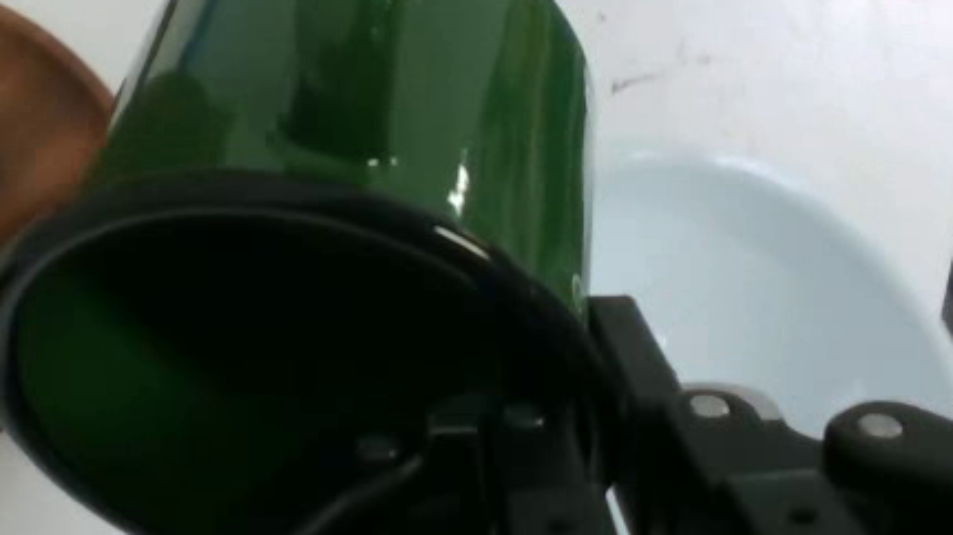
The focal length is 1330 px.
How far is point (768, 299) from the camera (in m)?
0.411
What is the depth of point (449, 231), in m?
0.152
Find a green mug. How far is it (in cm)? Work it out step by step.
Position in the image: (169, 297)
Endpoints: (10, 429), (571, 32)
Size in pixels = sqrt((571 - 10)^2 + (429 - 32)^2) = 687 px
Real size: about 10.2 cm
Distance = focal length * real size / size in pixels = 1330 * 10.2 / 687 = 19.7 cm
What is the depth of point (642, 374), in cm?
16.5
